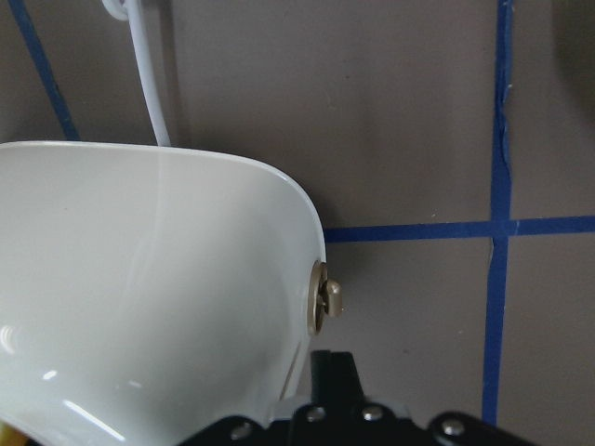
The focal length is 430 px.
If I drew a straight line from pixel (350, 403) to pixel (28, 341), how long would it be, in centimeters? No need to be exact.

10 centimeters.

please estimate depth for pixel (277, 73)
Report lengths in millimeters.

215 millimeters.

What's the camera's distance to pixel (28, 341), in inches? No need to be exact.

5 inches.

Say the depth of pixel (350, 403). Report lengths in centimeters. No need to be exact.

12 centimeters.

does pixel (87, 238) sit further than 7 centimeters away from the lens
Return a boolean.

True

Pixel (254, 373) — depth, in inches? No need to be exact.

6 inches.

